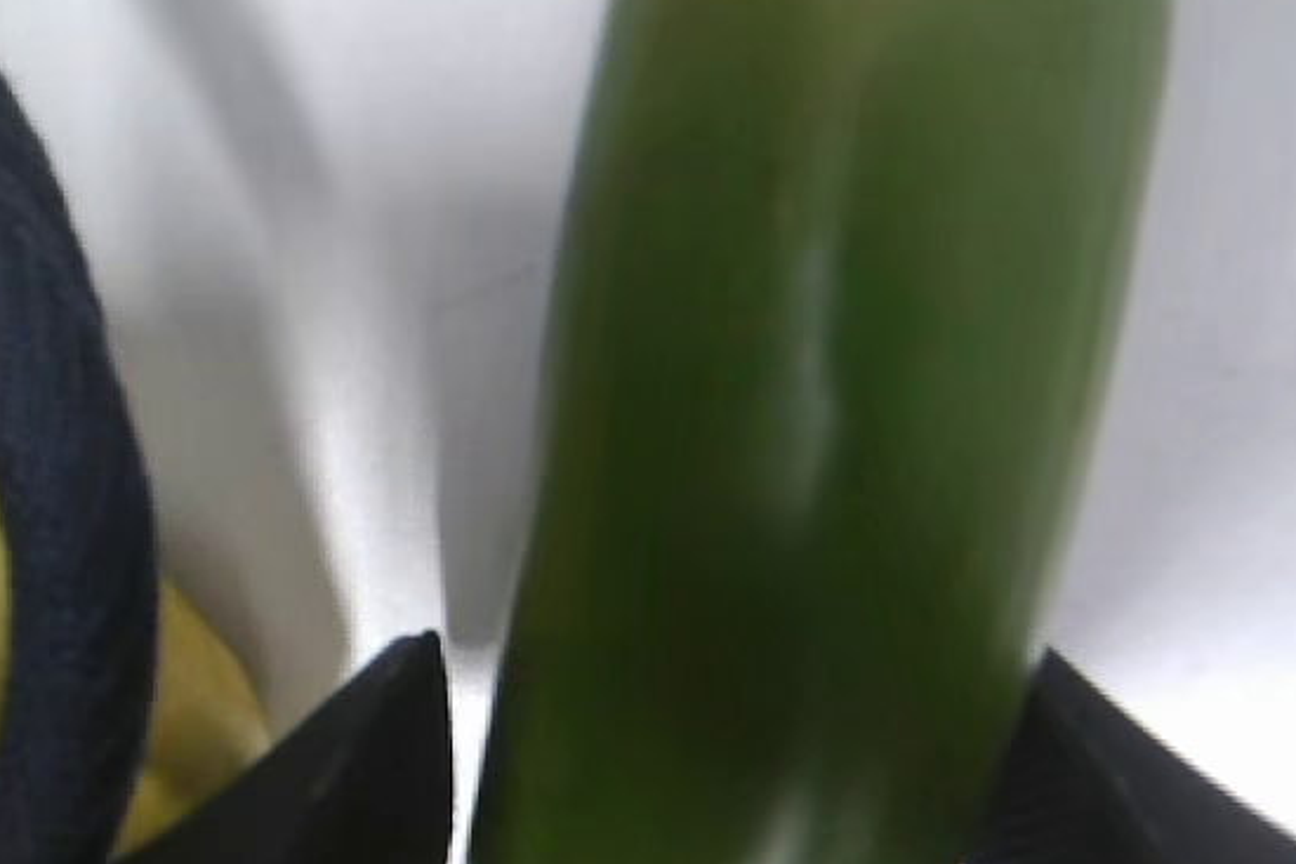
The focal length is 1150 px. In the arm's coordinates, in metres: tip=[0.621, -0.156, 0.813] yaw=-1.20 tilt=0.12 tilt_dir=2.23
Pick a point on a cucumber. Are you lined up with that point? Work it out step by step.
Cucumber: pixel (854, 208)
Spot straight below the gripper: (703, 713)
Gap right in the image ≈ 0.012 m
Gap up in the image ≈ 0.055 m
Image right, in the arm's axes = (cos(yaw), sin(yaw)) = (cos(-1.20), sin(-1.20)) = (0.362, -0.932)
Image up, in the arm's axes = (-sin(yaw), cos(yaw)) = (0.932, 0.362)
Move = gap right · image right + gap up · image up = 0.012 · (0.362, -0.932) + 0.055 · (0.932, 0.362) = (0.056, 0.009) m
Goal = tip + move = (0.621, -0.156) + (0.056, 0.009) = (0.677, -0.147) m
Length of the move = √(0.056² + 0.009²) = 0.057 m
Lined up (within 0.02 m)? 0.057 ≥ 0.02, so no
